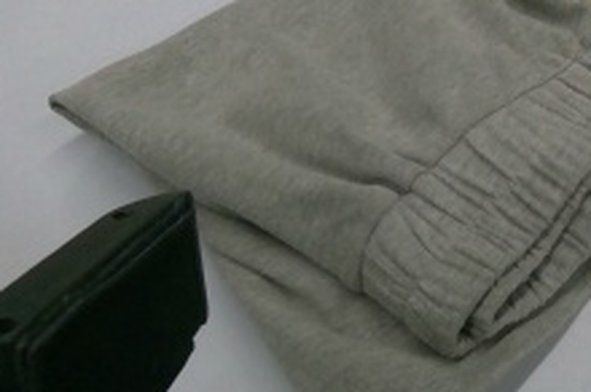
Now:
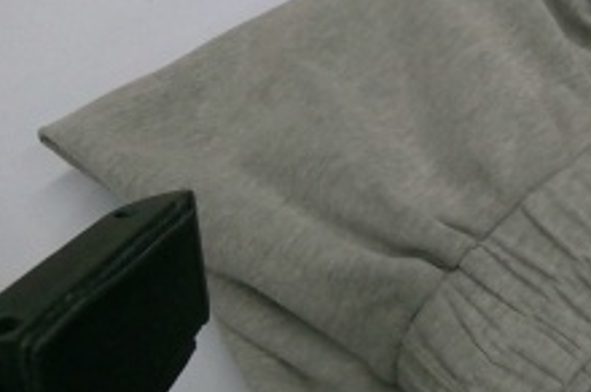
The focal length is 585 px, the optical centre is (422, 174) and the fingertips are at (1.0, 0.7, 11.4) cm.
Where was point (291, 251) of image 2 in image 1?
[268, 181]
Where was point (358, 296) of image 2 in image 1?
[326, 216]
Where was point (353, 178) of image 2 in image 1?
[321, 123]
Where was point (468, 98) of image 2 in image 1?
[419, 55]
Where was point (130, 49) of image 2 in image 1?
[125, 33]
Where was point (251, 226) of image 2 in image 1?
[234, 163]
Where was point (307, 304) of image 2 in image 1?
[284, 225]
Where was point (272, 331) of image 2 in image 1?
[256, 252]
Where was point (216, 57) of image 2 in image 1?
[202, 35]
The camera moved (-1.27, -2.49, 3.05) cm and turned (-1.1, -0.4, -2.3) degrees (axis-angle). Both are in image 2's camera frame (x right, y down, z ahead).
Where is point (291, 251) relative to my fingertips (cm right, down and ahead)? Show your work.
Same point in image 1: (268, 181)
Lens distortion: small
Without the rotation = (268, 181) rotated by (1.1, 0.4, 2.3) degrees = (272, 164)
Shift in y = 164 - 251 = -87 px
Pixels from centre = 164 - 174 = -10 px
Depth = (focal length * move down - pixels from centre * move ahead) / shift = (585 * (-2.49) - (-10) * 3.05) / (-87) = (-1456.65 - (-30.5)) / (-87) = -1426.15 / (-87) = 16.4 cm
Right of the camera = (x - centre x) * depth / focal length = (291 - 422) * 16.4 / 585 = -3.7 cm
Down from the camera = (y - centre y) * depth / focal length = (251 - 174) * 16.4 / 585 = 2.2 cm
Offset = (right, down, depth) - fingertips = (-3.7, 2.2, 16.4) - (1.0, 0.7, 11.4) = (-4.7, 1.5, 5.0) cm
Would the fingertips close on that exact spot? no
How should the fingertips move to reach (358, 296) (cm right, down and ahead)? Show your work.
Same point in image 1: (326, 216)
Lens distortion: small
Without the rotation = (326, 216) rotated by (1.1, 0.4, 2.3) degrees = (329, 201)
Shift in y = 201 - 296 = -95 px
Pixels from centre = 201 - 174 = 27 px
Depth = (focal length * move down - pixels from centre * move ahead) / shift = (585 * (-2.49) - 27 * 3.05) / (-95) = (-1456.65 - 82.35) / (-95) = -1539 / (-95) = 16.2 cm
Right of the camera = (x - centre x) * depth / focal length = (358 - 422) * 16.2 / 585 = -1.8 cm
Down from the camera = (y - centre y) * depth / focal length = (296 - 174) * 16.2 / 585 = 3.4 cm
Offset = (right, down, depth) - fingertips = (-1.8, 3.4, 16.2) - (1.0, 0.7, 11.4) = (-2.8, 2.7, 4.8) cm
Would the fingertips close on that exact spot? no
